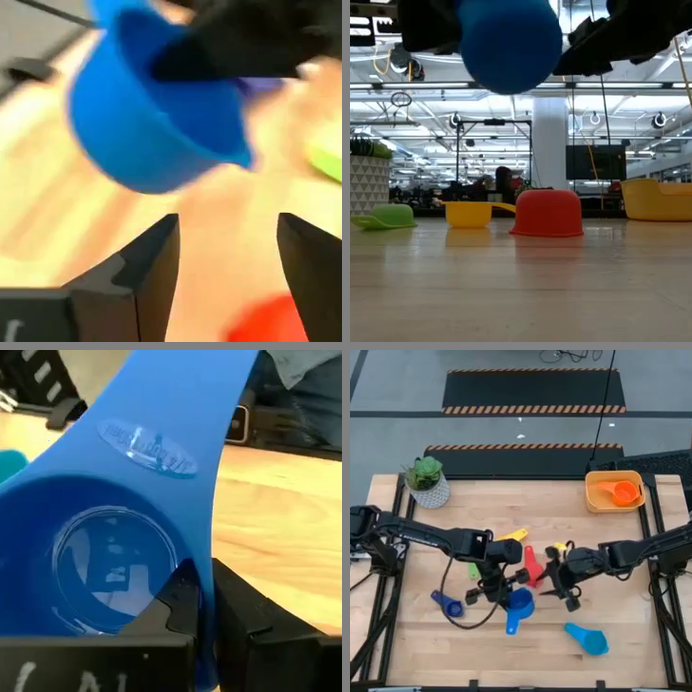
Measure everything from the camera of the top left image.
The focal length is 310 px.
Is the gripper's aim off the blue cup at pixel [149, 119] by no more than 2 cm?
No.

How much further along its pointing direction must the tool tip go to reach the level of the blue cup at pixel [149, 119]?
1.2 cm.

